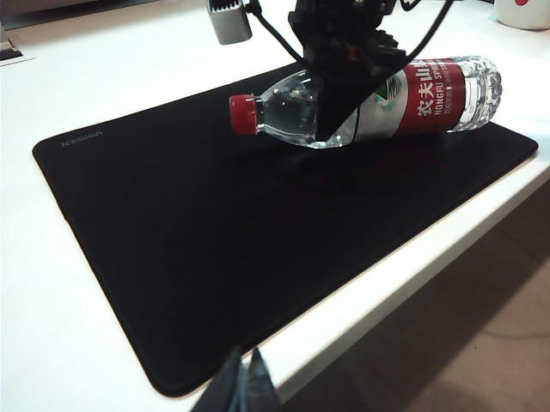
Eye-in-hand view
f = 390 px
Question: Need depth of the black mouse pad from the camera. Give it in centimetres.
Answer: 26 cm.

